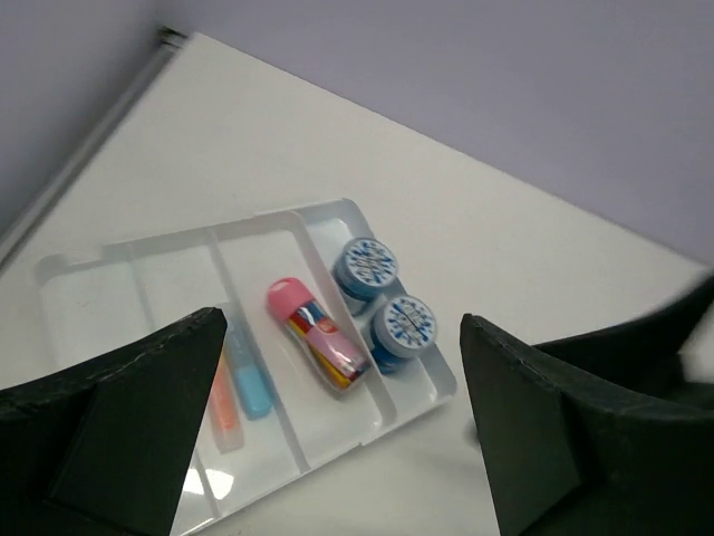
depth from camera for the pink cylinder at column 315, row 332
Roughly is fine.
The pink cylinder at column 315, row 332 is at a depth of 44cm.

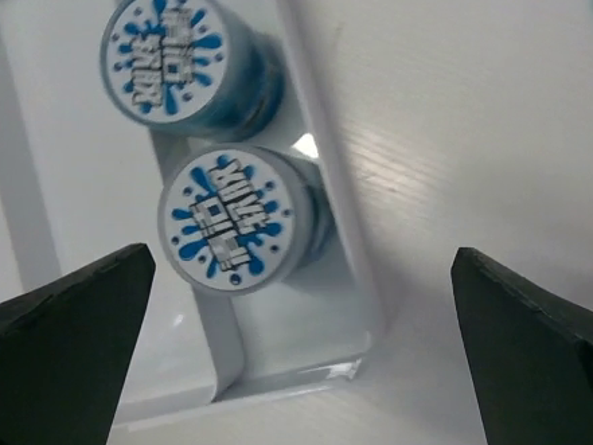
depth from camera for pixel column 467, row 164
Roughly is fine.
Pixel column 467, row 164 is at a depth of 26cm.

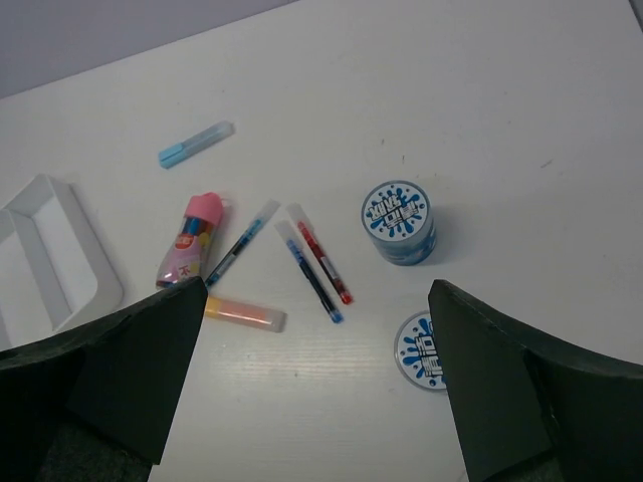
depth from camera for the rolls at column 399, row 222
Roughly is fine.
The rolls at column 399, row 222 is at a depth of 36cm.

